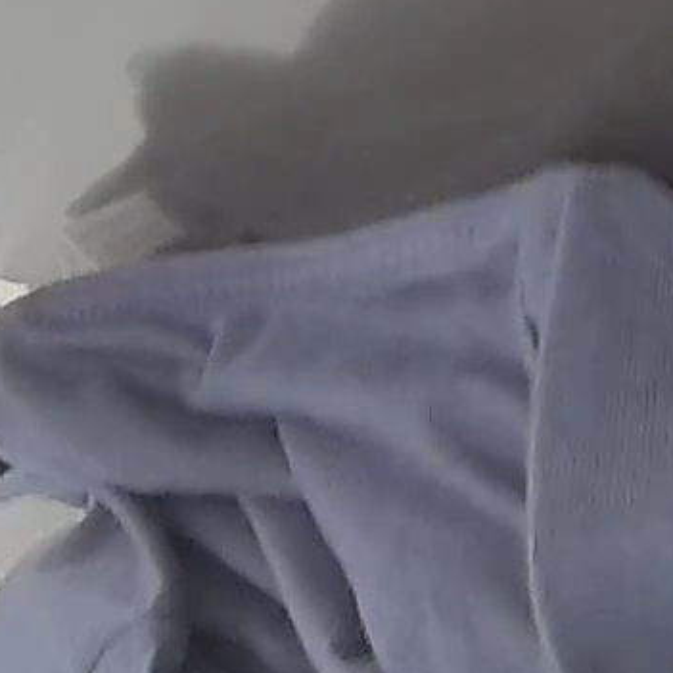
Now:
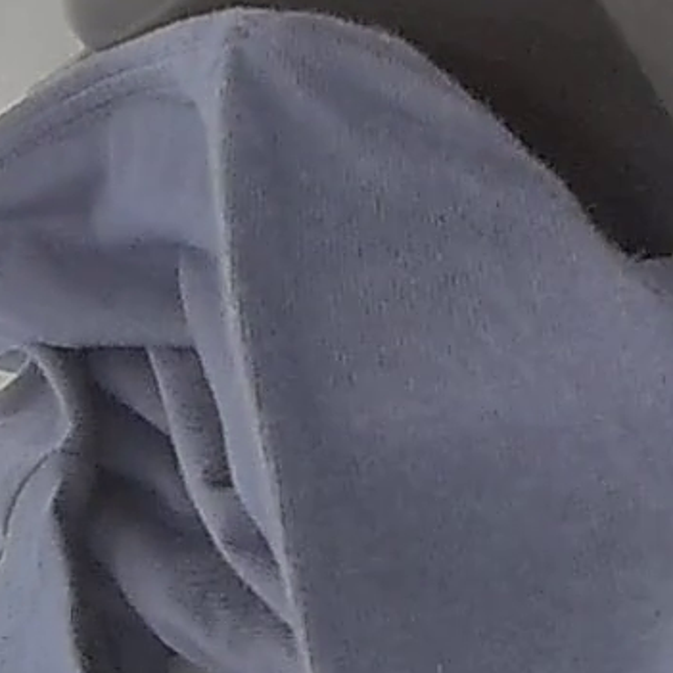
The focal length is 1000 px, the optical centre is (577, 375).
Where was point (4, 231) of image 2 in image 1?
[85, 365]
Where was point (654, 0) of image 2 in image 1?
out of view
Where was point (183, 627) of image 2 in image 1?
out of view
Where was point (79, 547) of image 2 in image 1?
out of view
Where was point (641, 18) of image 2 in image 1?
out of view
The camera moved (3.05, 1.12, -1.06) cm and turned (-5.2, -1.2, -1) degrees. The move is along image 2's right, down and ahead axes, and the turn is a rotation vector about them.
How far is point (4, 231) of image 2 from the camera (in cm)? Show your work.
In image 1: (85, 365)
Lens distortion: too large to triangulate
Depth ≈ 20.9 cm
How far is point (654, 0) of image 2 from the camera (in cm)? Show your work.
In image 1: out of view, so can't triangulate
Depth ≈ 12.0 cm
